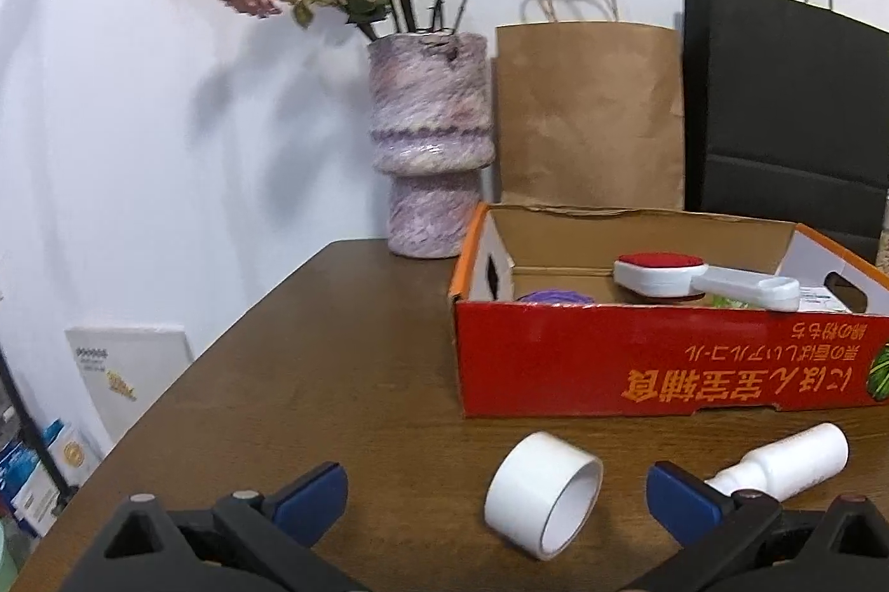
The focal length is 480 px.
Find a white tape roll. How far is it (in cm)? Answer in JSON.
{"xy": [542, 496], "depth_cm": 15.8}
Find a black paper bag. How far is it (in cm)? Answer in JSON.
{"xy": [793, 108], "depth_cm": 38.5}
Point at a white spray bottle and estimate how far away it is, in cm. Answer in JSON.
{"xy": [783, 465], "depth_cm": 18.1}
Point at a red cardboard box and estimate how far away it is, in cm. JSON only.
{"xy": [692, 364], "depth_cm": 23.8}
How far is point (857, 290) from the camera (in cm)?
31.7
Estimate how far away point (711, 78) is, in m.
0.386
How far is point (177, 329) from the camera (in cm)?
71.5
